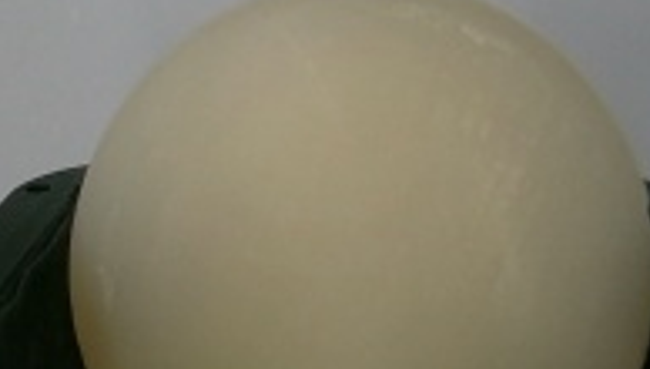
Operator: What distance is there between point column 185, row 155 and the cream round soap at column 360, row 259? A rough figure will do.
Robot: 2 cm
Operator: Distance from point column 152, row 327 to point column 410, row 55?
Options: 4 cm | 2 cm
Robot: 4 cm
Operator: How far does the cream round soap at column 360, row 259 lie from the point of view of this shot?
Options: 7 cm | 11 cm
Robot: 7 cm
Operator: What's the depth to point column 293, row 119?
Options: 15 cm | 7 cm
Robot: 7 cm
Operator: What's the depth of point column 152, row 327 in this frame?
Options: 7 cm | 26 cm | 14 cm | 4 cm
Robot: 7 cm
